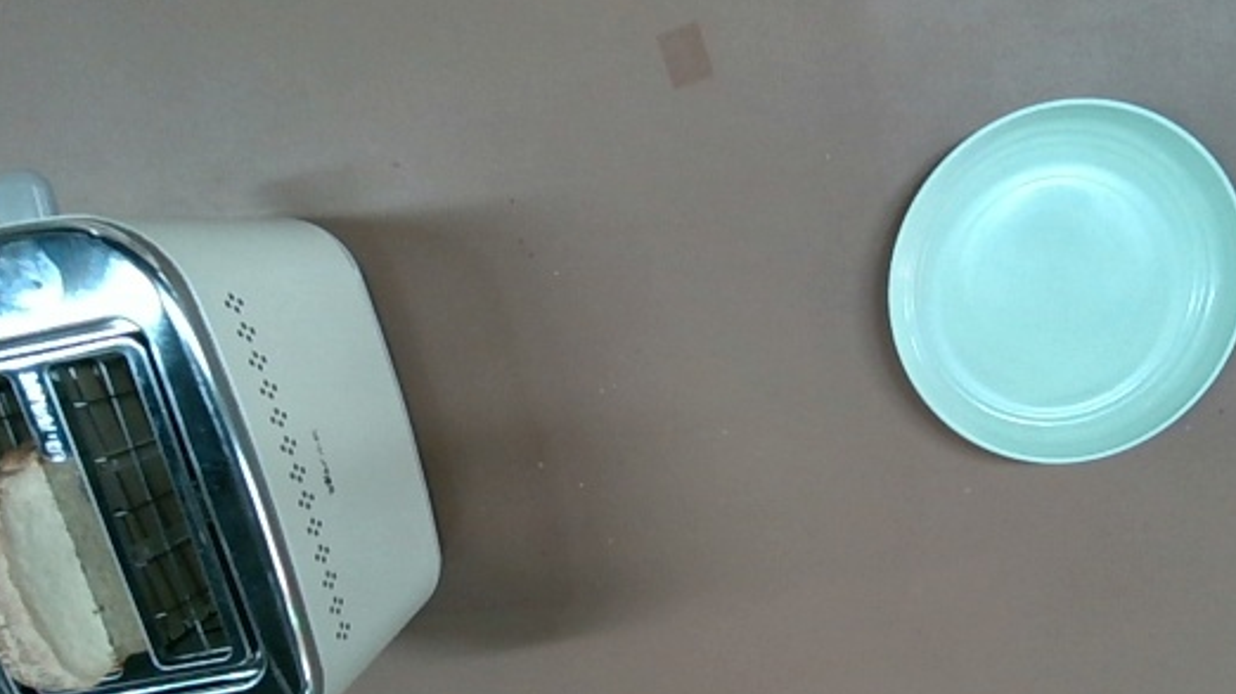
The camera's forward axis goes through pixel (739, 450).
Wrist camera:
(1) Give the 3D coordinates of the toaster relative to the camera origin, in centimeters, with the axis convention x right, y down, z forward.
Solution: (-22.0, -3.6, 37.3)
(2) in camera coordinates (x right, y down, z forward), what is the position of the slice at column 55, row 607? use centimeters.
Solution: (-28.2, 6.5, 37.5)
